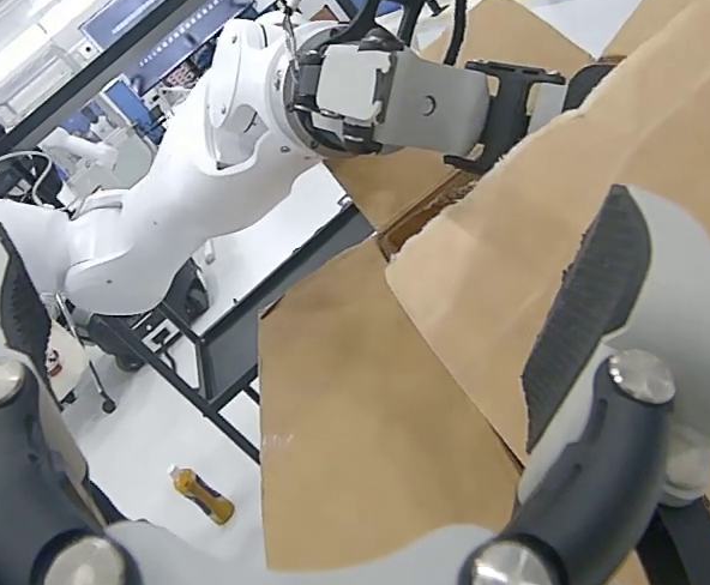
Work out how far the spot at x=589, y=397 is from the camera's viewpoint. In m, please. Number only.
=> 0.081
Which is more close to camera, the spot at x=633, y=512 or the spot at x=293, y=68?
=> spot at x=633, y=512
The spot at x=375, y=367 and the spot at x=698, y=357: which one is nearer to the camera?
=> spot at x=698, y=357
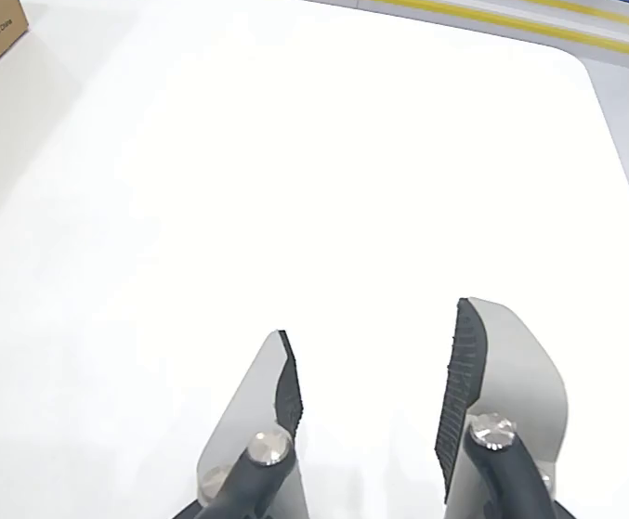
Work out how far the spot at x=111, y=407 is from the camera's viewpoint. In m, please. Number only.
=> 0.212
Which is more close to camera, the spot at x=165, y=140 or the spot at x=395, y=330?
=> spot at x=395, y=330
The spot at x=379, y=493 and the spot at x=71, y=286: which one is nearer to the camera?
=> spot at x=379, y=493
